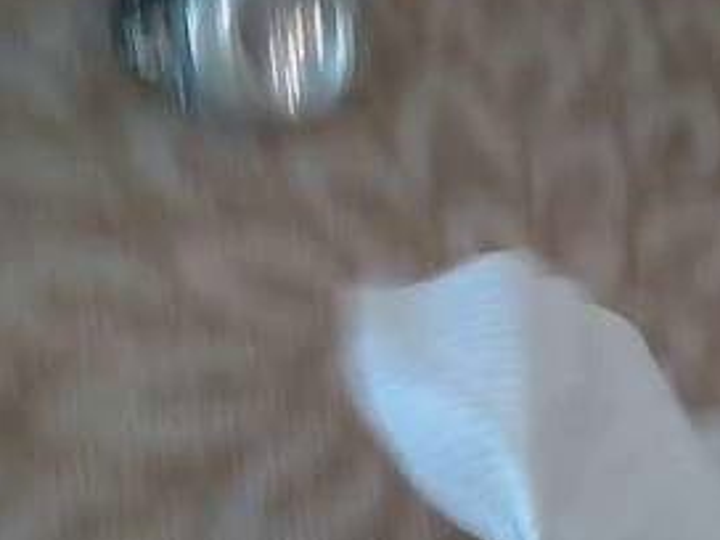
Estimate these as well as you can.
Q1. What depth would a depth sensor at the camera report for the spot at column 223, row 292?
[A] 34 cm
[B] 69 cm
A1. [A] 34 cm

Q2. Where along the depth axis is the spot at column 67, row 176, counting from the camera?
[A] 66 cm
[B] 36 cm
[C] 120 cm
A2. [B] 36 cm

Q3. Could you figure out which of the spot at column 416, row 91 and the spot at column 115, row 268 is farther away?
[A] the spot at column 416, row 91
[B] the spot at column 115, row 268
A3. [A] the spot at column 416, row 91

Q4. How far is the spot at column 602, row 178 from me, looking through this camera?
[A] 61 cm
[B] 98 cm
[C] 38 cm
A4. [C] 38 cm

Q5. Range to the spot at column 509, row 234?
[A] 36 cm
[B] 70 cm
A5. [A] 36 cm

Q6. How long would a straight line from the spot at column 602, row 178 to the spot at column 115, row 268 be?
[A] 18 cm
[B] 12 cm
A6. [A] 18 cm

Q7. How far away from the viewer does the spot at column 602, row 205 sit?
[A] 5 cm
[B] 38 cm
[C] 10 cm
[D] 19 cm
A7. [B] 38 cm

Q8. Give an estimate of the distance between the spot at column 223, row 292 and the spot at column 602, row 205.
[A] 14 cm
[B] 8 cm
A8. [A] 14 cm

